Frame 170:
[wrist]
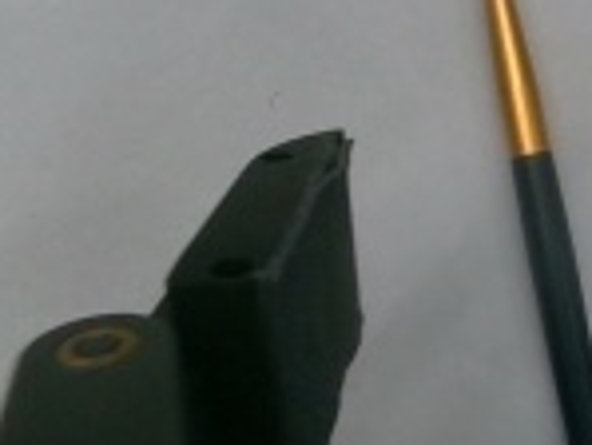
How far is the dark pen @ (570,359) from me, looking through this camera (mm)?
145 mm, roughly.
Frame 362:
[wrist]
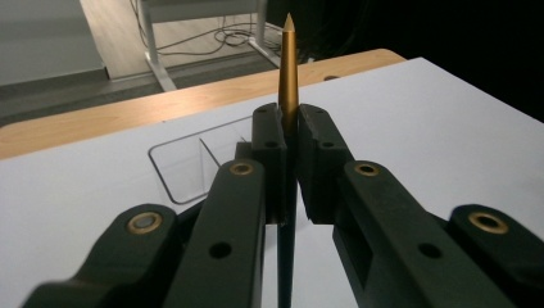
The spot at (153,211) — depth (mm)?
Roughly 66 mm.
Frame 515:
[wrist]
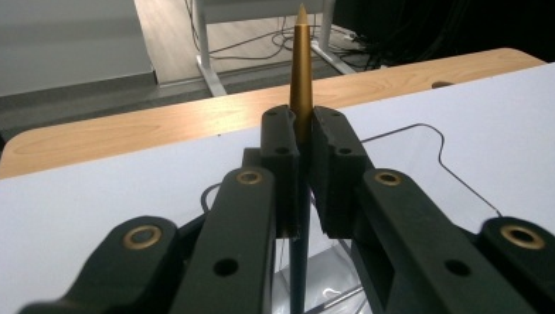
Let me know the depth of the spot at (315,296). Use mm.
193 mm.
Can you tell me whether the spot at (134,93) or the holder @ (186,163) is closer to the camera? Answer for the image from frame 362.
It's the holder @ (186,163).
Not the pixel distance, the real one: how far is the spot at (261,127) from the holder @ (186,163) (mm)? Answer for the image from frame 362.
165 mm or so.
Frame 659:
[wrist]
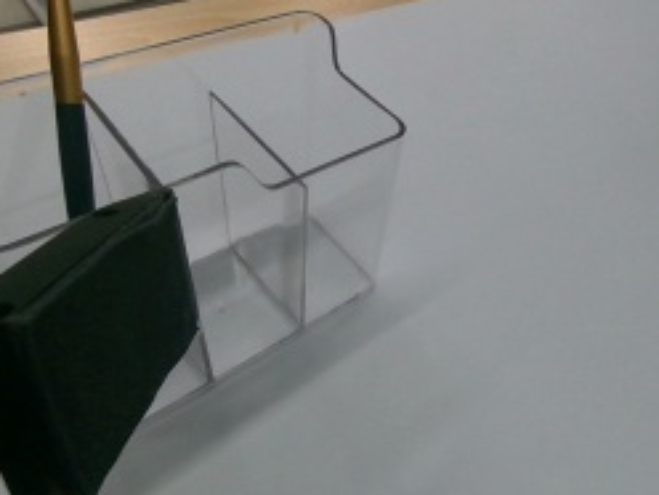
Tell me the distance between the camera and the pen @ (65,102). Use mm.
175 mm, roughly.
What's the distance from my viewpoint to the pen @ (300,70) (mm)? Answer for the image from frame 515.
The pen @ (300,70) sits about 108 mm away.
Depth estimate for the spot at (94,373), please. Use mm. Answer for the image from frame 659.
About 73 mm.
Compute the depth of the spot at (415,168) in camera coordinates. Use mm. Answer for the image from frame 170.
Roughly 156 mm.
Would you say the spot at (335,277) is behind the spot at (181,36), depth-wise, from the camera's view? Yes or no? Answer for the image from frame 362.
no
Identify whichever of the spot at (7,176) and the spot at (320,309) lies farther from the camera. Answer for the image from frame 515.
The spot at (7,176) is further away.
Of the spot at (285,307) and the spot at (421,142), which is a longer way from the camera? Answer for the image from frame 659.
The more distant is the spot at (421,142).
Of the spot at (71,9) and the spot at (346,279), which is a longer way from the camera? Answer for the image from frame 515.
the spot at (71,9)
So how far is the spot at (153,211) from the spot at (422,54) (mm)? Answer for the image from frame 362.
About 1492 mm, straight-line.
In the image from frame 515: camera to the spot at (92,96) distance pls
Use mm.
1503 mm from the camera.
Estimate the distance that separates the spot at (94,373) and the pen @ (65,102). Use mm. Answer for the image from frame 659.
About 125 mm apart.
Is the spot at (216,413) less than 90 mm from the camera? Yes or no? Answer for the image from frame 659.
no
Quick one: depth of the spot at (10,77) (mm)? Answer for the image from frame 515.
I'd say 1333 mm.
